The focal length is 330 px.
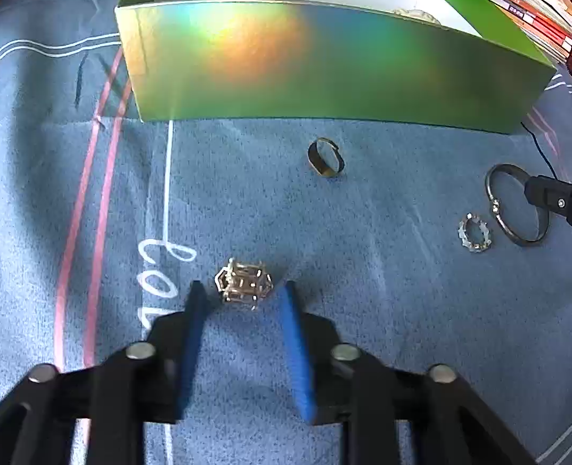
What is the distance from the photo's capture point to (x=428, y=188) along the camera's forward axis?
175mm

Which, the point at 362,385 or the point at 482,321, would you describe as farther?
the point at 482,321

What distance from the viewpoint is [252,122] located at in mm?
176

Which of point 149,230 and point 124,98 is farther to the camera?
point 124,98

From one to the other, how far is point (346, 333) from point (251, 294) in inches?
1.71

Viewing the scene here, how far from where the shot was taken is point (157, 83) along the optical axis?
0.142 metres

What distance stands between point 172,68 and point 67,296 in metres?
0.116

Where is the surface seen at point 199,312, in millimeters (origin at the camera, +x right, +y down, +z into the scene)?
(-29, 27, 106)

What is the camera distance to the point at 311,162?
16.7 centimetres

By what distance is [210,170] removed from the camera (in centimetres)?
15.8

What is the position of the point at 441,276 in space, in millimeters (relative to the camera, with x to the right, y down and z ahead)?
(79, 23, 151)

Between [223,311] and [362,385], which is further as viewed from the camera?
[223,311]

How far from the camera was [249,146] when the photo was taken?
0.168 meters

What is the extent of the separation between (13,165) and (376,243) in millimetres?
203

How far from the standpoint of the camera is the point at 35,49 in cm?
18.3

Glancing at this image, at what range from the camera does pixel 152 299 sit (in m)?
0.125

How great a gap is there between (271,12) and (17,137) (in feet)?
0.541

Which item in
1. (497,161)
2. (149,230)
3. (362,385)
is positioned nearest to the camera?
(362,385)

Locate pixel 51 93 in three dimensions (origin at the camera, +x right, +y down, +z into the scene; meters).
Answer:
(-0.158, -0.094, 0.167)

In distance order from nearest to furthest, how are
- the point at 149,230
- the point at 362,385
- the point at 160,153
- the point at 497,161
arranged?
the point at 362,385, the point at 149,230, the point at 160,153, the point at 497,161

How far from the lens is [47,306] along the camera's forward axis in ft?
0.367

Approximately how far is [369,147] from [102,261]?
15.3cm

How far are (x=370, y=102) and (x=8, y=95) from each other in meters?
0.249
